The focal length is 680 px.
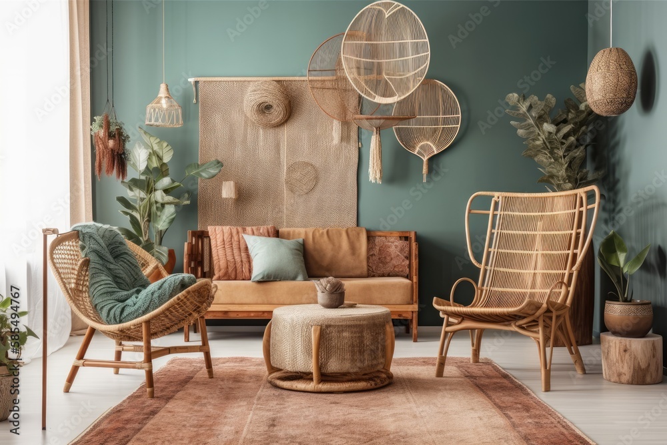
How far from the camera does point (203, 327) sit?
3.84 m

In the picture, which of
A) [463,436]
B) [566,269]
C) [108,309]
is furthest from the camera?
[566,269]

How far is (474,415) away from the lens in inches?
121

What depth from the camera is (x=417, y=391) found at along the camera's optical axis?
3533 millimetres

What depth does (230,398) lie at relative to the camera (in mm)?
3402

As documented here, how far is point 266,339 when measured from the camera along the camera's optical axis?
3750 millimetres

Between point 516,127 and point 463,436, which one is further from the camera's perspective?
point 516,127

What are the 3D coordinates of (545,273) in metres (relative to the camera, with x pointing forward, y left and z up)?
(4.23, -1.33, -0.32)

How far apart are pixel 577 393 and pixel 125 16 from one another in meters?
4.71

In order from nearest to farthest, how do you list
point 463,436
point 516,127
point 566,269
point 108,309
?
point 463,436 < point 108,309 < point 566,269 < point 516,127

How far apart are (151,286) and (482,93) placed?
3.54m

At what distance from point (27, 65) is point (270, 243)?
7.06 ft

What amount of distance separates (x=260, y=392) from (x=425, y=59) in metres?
3.10

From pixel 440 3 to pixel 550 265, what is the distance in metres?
2.74

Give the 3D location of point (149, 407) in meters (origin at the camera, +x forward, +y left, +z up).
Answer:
(3.21, 0.87, -0.88)

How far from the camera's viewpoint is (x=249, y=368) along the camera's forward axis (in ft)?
13.6

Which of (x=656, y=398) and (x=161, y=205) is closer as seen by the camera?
(x=656, y=398)

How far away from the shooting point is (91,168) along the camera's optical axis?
582cm

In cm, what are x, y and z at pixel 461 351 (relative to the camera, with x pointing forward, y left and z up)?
(483, -91, -92)

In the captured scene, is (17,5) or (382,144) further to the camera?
(382,144)

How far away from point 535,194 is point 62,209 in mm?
3386

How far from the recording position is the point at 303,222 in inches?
232

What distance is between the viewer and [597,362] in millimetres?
4441
